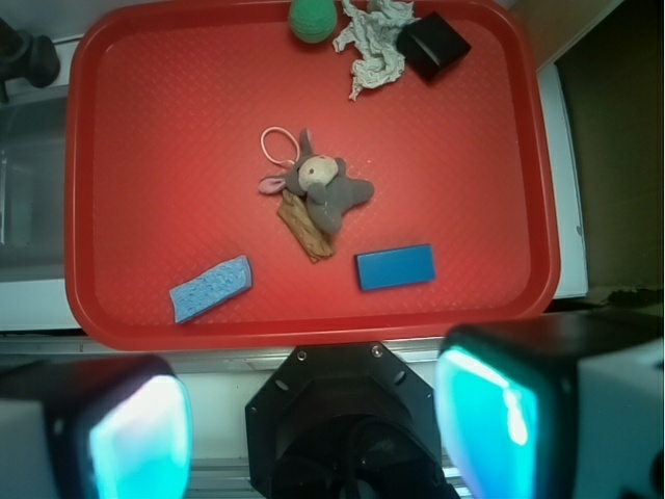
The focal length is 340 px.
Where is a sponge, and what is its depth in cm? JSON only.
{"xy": [211, 290], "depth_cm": 26.9}
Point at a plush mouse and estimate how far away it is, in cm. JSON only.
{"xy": [323, 186], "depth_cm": 26.4}
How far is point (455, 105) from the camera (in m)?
0.306
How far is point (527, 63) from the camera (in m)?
0.293
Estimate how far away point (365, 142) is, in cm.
30.0
